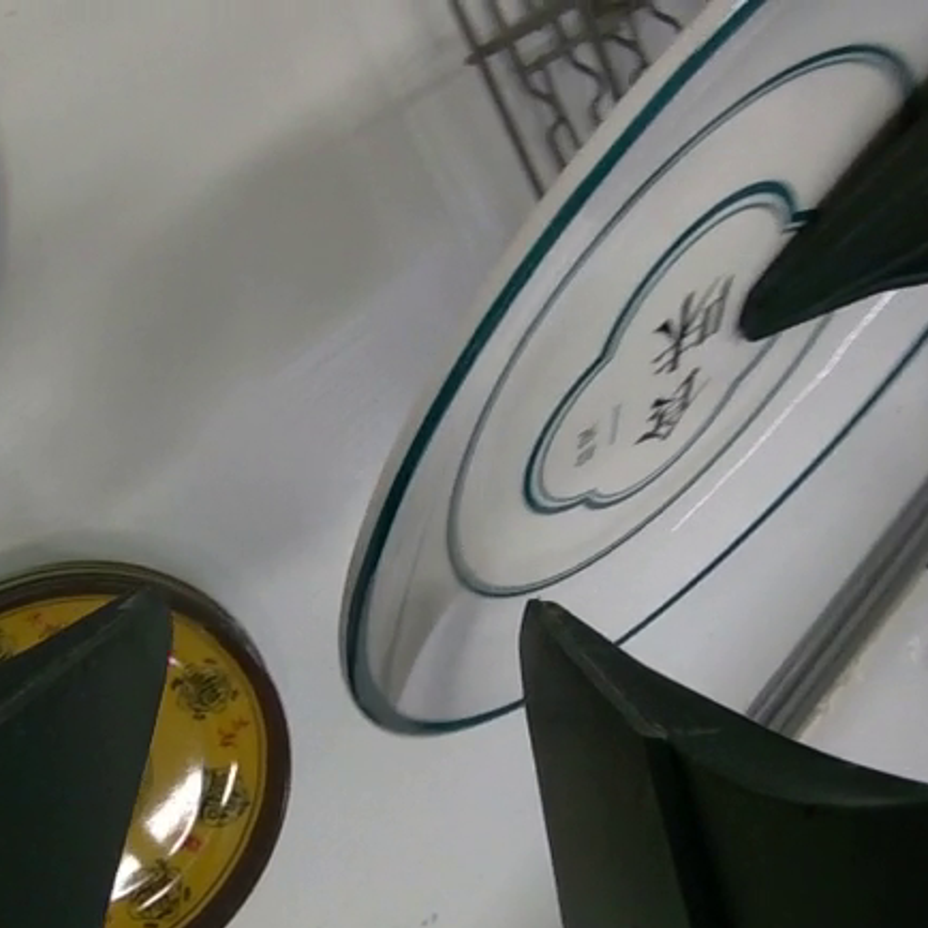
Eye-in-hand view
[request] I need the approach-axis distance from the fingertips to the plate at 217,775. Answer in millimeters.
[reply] The plate at 217,775: 45 millimeters.
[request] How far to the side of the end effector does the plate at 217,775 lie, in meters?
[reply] Should be 0.053 meters to the left.
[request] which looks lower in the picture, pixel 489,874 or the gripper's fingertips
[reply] In the picture, pixel 489,874 appears lower than the gripper's fingertips.
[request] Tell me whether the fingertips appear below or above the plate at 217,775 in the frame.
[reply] The fingertips appear above the plate at 217,775 in the frame.
